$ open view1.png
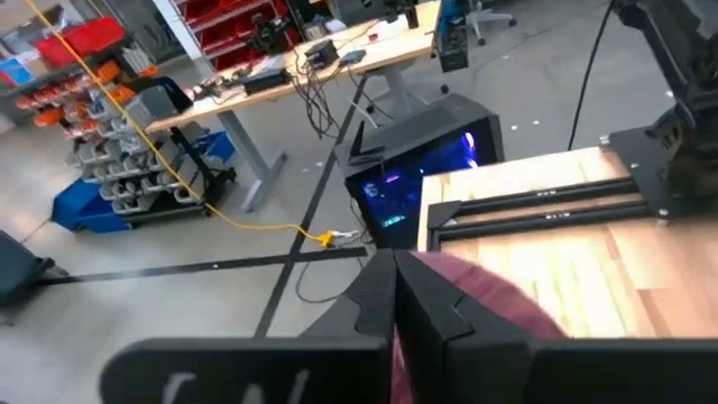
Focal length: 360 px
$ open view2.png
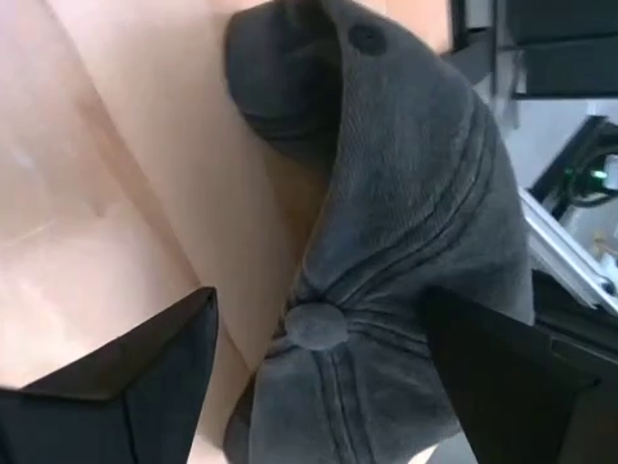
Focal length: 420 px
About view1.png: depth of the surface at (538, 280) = 0.51 m
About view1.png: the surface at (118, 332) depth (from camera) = 2.09 m
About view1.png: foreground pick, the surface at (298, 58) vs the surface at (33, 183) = The surface at (298, 58)
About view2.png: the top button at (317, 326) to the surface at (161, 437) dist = 0.05 m
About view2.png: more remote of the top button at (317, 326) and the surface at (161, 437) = The top button at (317, 326)
